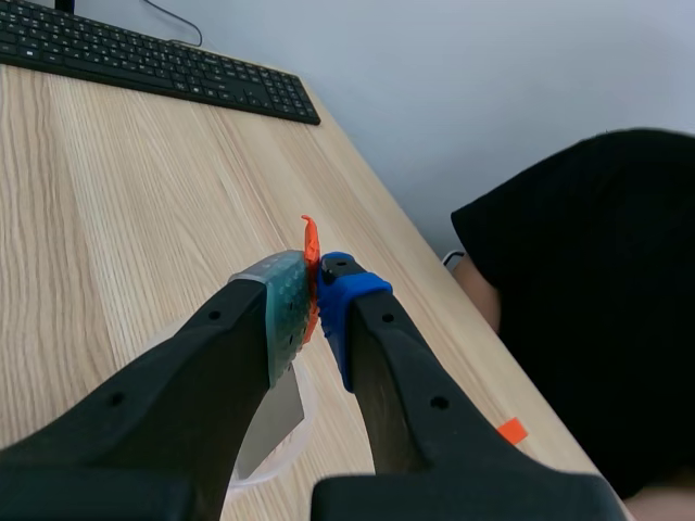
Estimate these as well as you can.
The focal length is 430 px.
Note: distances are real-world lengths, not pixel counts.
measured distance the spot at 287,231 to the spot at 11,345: 254 mm
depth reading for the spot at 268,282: 101 mm
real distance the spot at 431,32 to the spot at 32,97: 559 mm
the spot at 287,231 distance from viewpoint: 453 mm
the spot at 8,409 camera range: 234 mm
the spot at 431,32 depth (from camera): 683 mm
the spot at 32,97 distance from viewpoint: 404 mm
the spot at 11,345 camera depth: 256 mm
